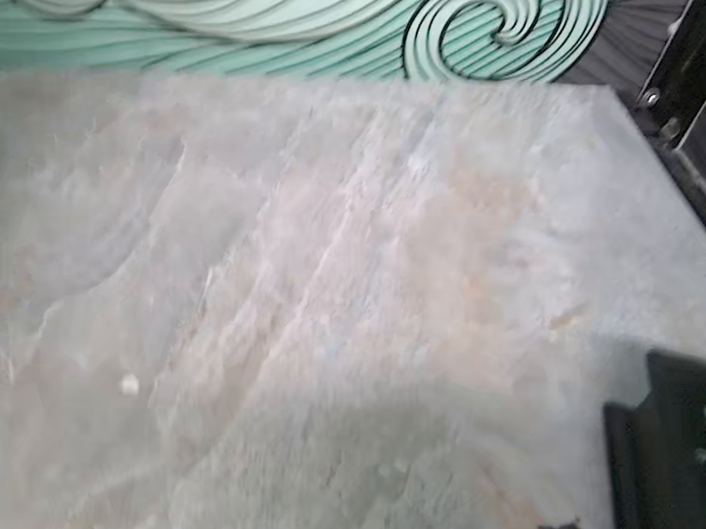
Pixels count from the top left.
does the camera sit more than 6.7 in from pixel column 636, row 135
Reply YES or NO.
YES.
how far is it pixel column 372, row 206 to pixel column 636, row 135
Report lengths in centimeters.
18.8 cm.
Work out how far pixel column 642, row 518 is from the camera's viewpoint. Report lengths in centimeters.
23.3 cm.
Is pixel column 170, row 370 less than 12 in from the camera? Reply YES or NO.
YES.
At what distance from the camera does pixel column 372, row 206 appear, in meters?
0.326 m.
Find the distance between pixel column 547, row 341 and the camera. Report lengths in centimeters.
28.5 cm.
